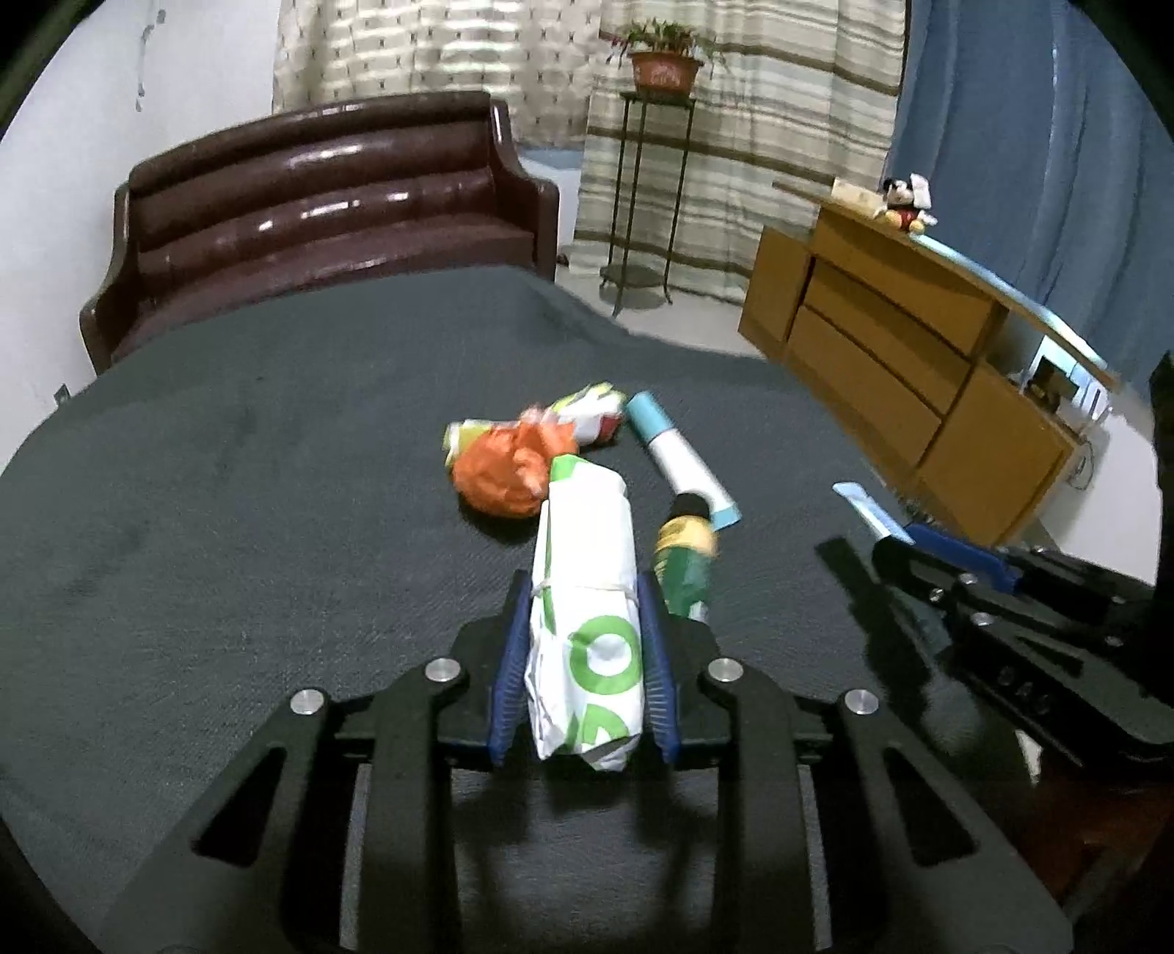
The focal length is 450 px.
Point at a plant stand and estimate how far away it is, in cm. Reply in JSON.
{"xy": [625, 276], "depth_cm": 176.1}
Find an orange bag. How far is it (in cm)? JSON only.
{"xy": [503, 472], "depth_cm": 17.2}
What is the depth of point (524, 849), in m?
0.096
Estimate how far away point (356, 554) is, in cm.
16.7
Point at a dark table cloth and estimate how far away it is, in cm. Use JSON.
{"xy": [234, 525], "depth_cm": 16.6}
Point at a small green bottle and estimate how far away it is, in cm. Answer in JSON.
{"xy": [687, 541], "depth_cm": 16.3}
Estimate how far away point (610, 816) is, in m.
0.107
